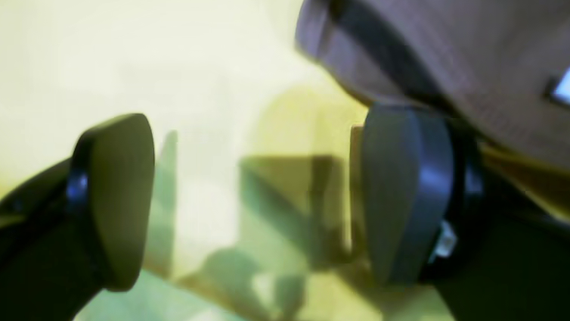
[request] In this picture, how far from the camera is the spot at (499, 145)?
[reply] 5.2 inches
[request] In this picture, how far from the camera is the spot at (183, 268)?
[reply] 5.5 inches
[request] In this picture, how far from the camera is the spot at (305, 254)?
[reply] 5.5 inches
